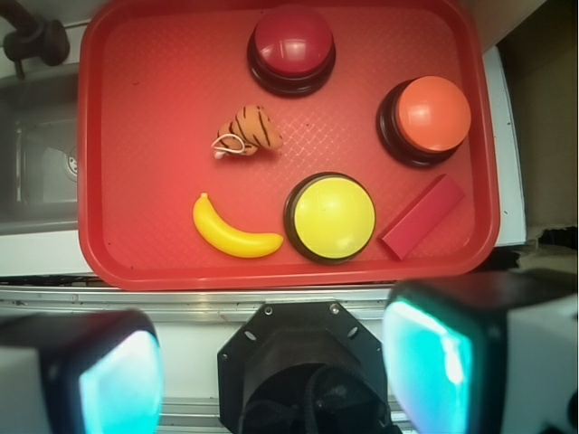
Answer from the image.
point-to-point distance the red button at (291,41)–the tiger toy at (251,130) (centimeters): 9
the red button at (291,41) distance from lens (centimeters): 26
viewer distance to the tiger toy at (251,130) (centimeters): 25
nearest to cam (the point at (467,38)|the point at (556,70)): point at (556,70)
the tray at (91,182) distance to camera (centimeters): 28
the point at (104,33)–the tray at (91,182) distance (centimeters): 16
